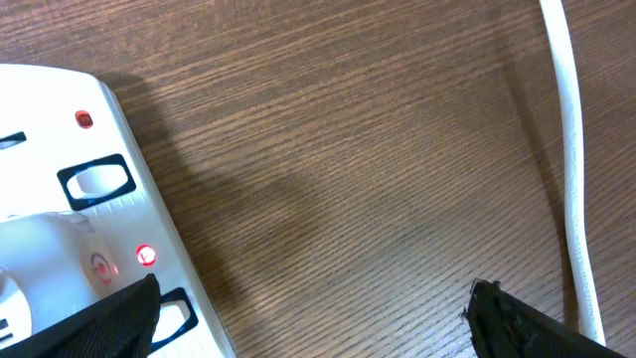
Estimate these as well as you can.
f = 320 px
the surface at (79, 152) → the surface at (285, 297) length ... 9.8 centimeters
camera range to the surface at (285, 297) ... 14.1 centimeters
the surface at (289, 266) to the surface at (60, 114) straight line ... 10.5 centimeters
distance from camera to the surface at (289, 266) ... 14.3 centimeters
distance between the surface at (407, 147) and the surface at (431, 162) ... 1.4 centimeters
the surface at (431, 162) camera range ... 16.0 centimeters
